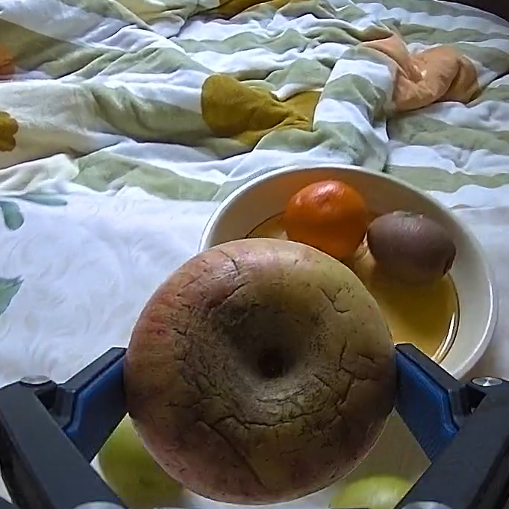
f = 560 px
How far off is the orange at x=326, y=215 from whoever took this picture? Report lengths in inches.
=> 14.0 inches
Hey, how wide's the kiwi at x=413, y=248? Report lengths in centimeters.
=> 6.1 centimeters
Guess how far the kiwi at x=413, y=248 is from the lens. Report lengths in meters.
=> 0.352 meters
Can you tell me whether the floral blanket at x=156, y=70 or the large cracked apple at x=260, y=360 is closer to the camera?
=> the large cracked apple
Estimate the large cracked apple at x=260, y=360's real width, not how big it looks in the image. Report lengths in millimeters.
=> 61 millimeters
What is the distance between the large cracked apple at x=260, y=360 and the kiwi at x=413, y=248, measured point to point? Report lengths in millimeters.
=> 254 millimeters
